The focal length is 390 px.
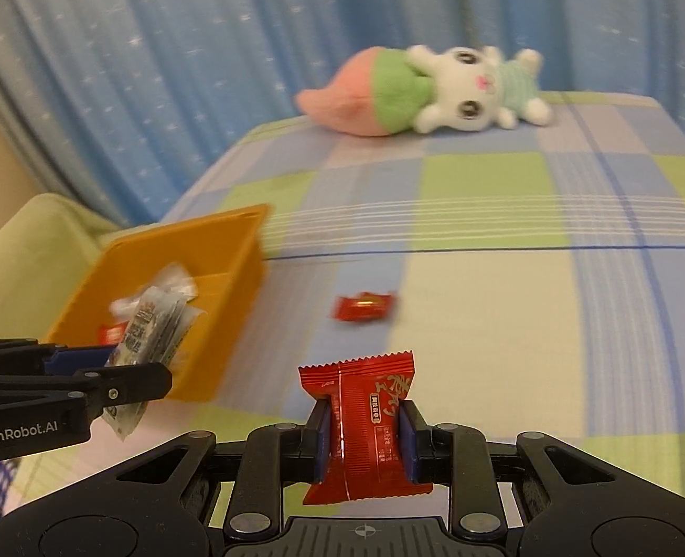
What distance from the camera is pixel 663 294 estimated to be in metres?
0.24

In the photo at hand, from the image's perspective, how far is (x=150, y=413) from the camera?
32.7 centimetres

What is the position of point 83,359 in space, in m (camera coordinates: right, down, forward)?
(-0.157, 0.044, 0.195)

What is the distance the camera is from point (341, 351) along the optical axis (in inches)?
12.19

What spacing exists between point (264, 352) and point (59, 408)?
0.23 metres

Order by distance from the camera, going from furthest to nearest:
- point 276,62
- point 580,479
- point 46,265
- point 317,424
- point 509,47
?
1. point 46,265
2. point 276,62
3. point 509,47
4. point 317,424
5. point 580,479

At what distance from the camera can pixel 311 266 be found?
397mm

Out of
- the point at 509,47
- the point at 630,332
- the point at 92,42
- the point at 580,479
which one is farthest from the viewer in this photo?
the point at 92,42

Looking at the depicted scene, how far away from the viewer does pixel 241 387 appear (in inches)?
12.46

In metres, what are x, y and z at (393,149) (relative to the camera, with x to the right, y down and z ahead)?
(0.068, -0.181, 0.524)

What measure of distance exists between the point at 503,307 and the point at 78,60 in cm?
125.0

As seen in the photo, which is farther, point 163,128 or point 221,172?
point 163,128

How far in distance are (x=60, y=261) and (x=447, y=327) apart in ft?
4.31

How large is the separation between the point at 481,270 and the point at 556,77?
0.55m

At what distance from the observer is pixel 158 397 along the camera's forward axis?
17.6cm

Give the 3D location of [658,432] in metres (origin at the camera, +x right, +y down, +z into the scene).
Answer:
(0.201, 0.093, 0.174)

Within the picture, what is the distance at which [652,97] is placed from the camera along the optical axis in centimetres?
50.6

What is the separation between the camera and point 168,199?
1189 mm

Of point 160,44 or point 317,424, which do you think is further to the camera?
point 160,44

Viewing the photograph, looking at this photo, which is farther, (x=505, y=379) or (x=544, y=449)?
(x=505, y=379)

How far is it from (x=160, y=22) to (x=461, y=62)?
0.71 metres

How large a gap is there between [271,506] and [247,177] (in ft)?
1.99

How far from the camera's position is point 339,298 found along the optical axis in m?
0.35
